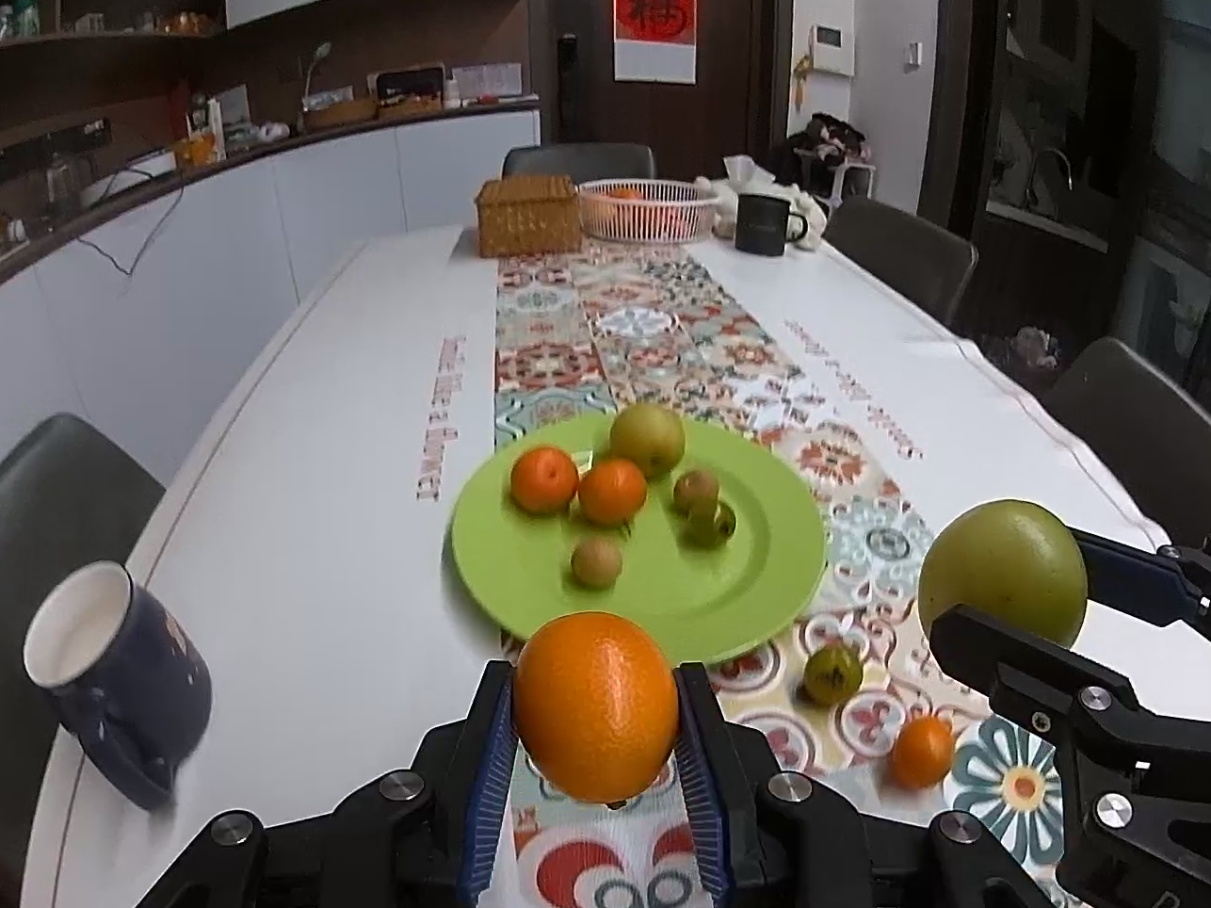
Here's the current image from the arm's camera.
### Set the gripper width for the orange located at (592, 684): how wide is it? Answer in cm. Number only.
3.1

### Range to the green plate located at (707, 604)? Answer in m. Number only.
0.307

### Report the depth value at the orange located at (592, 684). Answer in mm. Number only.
102

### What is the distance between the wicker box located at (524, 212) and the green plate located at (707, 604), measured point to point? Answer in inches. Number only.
28.0

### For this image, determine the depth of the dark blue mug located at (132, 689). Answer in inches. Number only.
7.7

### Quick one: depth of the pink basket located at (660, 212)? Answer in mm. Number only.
825

